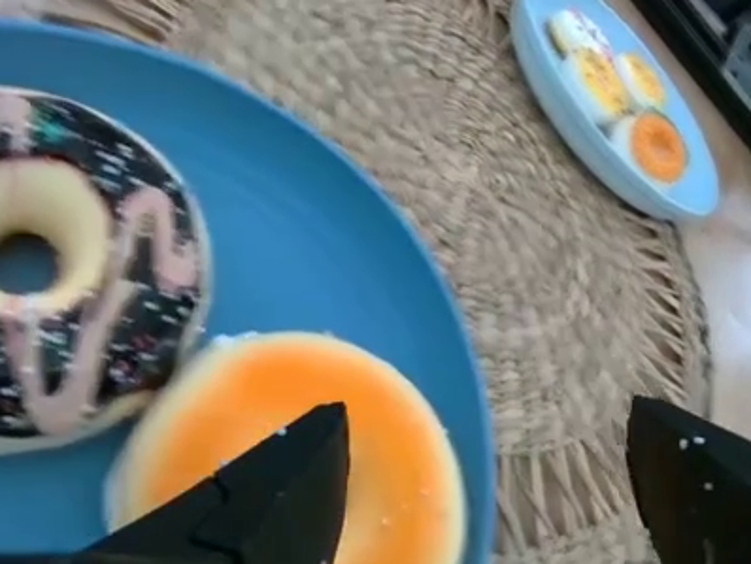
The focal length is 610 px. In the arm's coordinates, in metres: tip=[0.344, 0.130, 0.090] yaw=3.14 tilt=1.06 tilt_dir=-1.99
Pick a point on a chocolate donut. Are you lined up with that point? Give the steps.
Chocolate donut: pixel (8, 263)
Spot straight below the gripper: (357, 478)
Gap right in the image ≈ -0.081 m
Gap up in the image ≈ 0.040 m
Image right, in the arm's axes = (cos(yaw), sin(yaw)) = (cos(3.14), sin(3.14)) = (-1.000, 0.002)
Image up, in the arm's axes = (-sin(yaw), cos(yaw)) = (-0.002, -1.000)
Move = gap right × image right + gap up × image up = -0.081 × (-1.000, 0.002) + 0.040 × (-0.002, -1.000) = (0.081, -0.040) m
Goal = tip + move = (0.344, 0.130) + (0.081, -0.040) = (0.425, 0.090) m
Length of the move = √(0.081² + (-0.040)²) = 0.090 m
Lined up (within 0.02 m)? 0.090 ≥ 0.02, so no
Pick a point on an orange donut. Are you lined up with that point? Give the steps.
Orange donut: pixel (393, 480)
Spot straight below the gripper: (357, 478)
Gap right in the image ≈ 0.010 m
Gap up in the image ≈ 0.002 m
Image right, in the arm's axes = (cos(yaw), sin(yaw)) = (cos(3.14), sin(3.14)) = (-1.000, 0.002)
Image up, in the arm's axes = (-sin(yaw), cos(yaw)) = (-0.002, -1.000)
Move = gap right × image right + gap up × image up = 0.010 × (-1.000, 0.002) + 0.002 × (-0.002, -1.000) = (-0.010, -0.002) m
Goal = tip + move = (0.344, 0.130) + (-0.010, -0.002) = (0.334, 0.128) m
Length of the move = √((-0.010)² + (-0.002)²) = 0.010 m
Lined up (within 0.02 m)? 0.010 < 0.02, so yes
